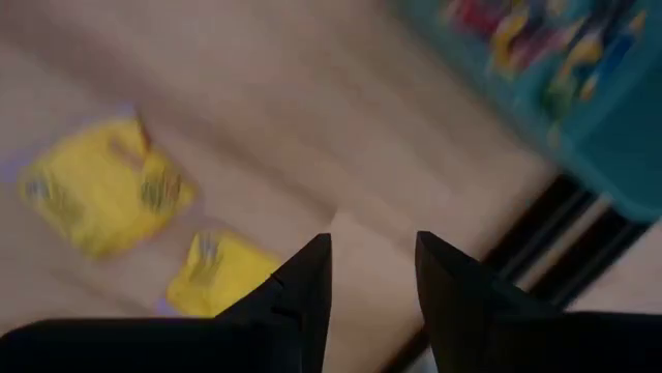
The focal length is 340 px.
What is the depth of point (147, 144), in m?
0.195
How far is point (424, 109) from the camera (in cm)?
21.3
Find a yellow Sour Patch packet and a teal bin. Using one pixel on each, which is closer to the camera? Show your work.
Yellow Sour Patch packet: at (107, 188), depth ≈ 19.1 cm
Teal bin: at (603, 141), depth ≈ 21.4 cm
Compare the depths: 19.1 < 21.4
Closer to the camera: yellow Sour Patch packet
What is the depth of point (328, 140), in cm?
21.2
